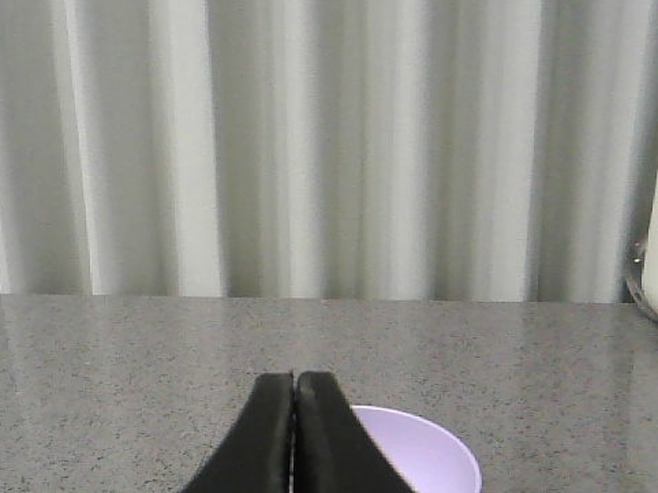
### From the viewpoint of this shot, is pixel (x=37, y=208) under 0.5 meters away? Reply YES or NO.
NO

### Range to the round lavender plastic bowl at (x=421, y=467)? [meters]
0.41 meters

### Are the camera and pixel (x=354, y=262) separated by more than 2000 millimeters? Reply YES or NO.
NO

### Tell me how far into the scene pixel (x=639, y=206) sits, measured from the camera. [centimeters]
77 centimeters

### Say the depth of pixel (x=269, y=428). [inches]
4 inches

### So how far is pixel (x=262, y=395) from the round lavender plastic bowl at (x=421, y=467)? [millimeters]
334 millimeters

